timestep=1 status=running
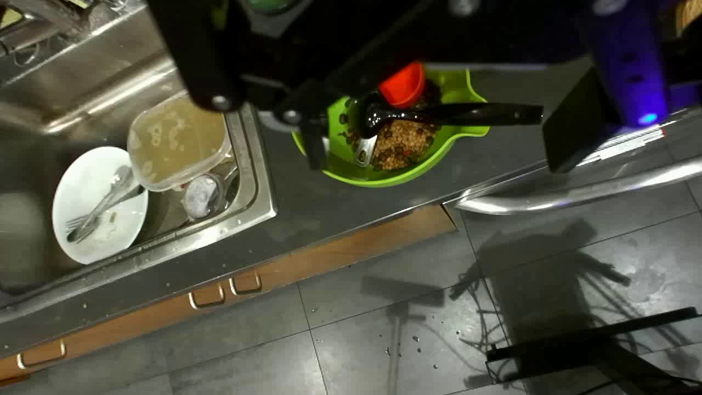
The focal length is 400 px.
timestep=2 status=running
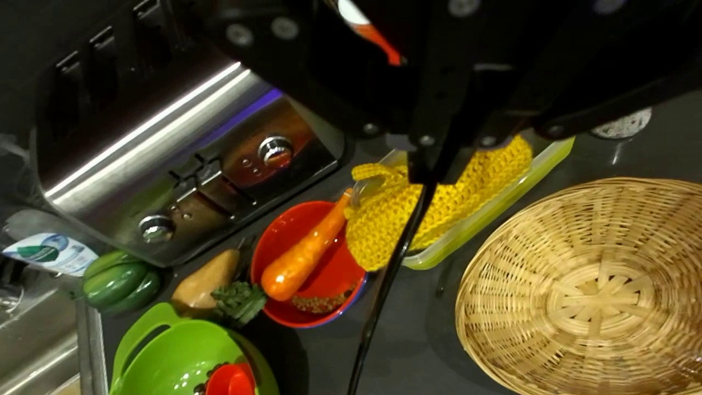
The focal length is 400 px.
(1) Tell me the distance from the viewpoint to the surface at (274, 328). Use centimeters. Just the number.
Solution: 46.7
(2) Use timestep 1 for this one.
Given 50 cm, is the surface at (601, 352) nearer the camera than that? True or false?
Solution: False.
